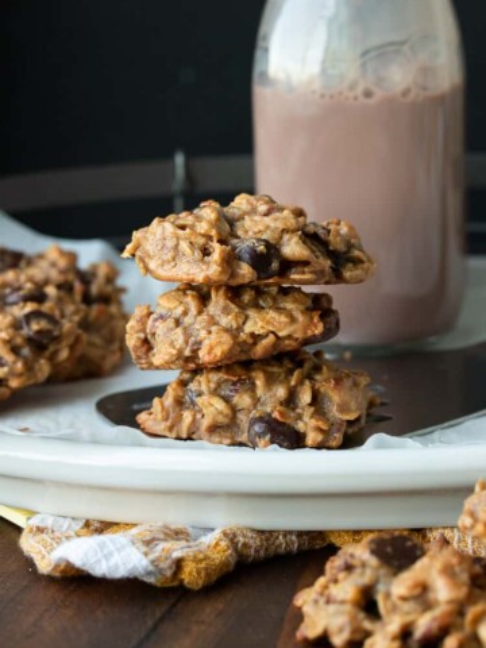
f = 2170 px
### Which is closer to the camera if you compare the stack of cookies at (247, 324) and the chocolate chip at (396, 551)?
The chocolate chip

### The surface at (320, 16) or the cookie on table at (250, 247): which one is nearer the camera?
The cookie on table at (250, 247)

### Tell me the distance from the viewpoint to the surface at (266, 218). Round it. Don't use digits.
Twenty-two inches

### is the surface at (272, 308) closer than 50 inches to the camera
Yes

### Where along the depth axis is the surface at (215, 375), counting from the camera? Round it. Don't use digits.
Twenty-two inches

